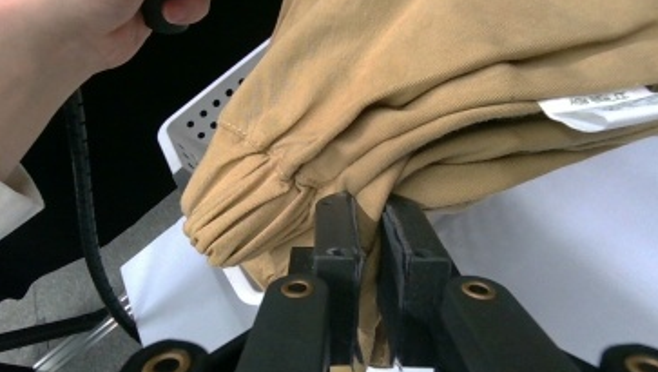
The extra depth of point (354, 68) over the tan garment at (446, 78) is 0.020 metres.
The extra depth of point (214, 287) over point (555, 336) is 0.105 metres.
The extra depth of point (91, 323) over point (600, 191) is 0.920 metres.
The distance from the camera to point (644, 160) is 0.267 metres.
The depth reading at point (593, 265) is 0.245 metres.
